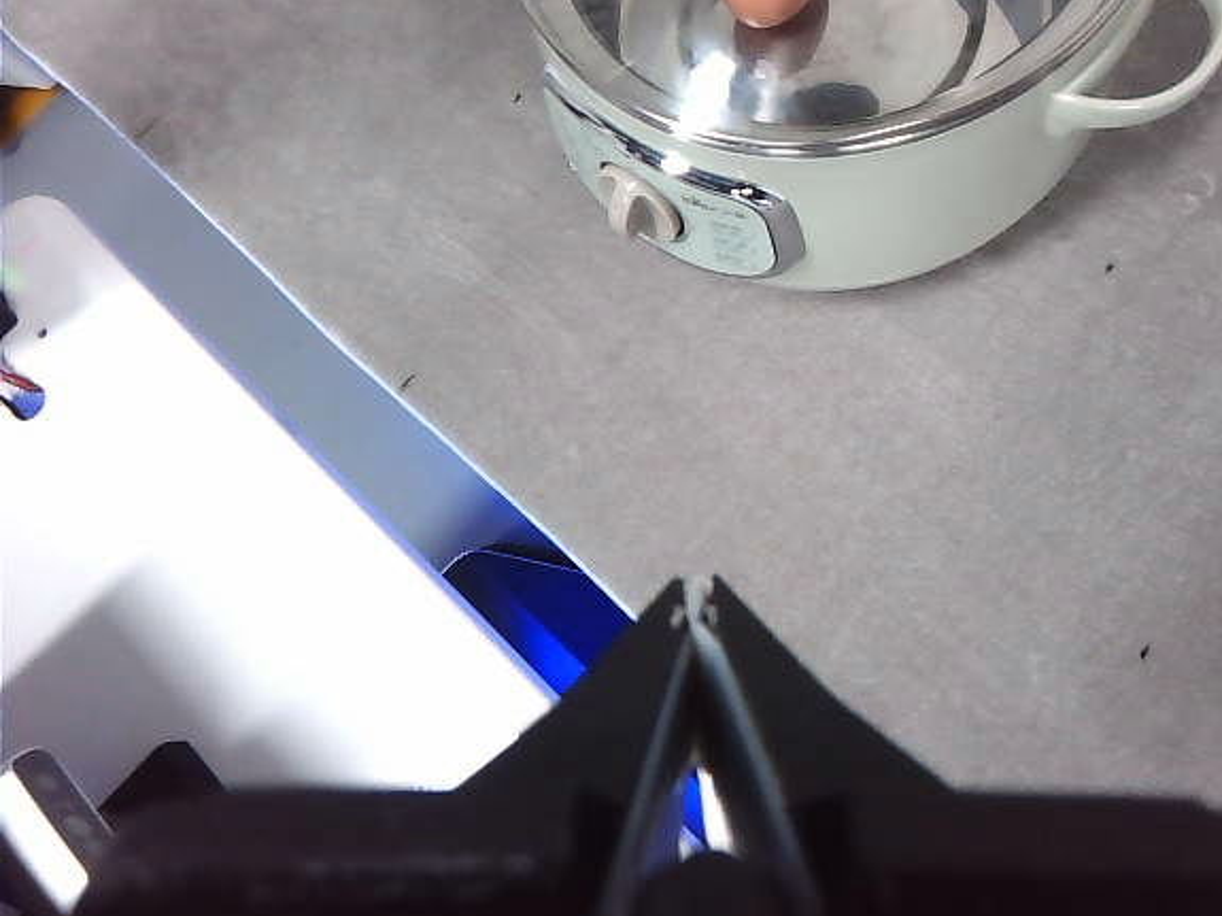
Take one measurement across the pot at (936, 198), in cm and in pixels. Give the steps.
Actual size ≈ 23.2 cm
Edge pixels: (545, 100), (1191, 100)
Apparent size = 1191 − 545 = 646 px
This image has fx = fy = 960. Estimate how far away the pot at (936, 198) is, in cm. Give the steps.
Distance from the camera = focal length × actual size / apparent size = 960 × 23.2 / 646 = 34.5 cm
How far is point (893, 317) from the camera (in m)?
0.437
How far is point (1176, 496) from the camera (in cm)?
39.8
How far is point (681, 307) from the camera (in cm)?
45.5
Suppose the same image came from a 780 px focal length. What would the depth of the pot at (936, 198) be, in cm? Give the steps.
Distance from the camera = focal length × actual size / apparent size = 780 × 23.2 / 646 = 28.0 cm
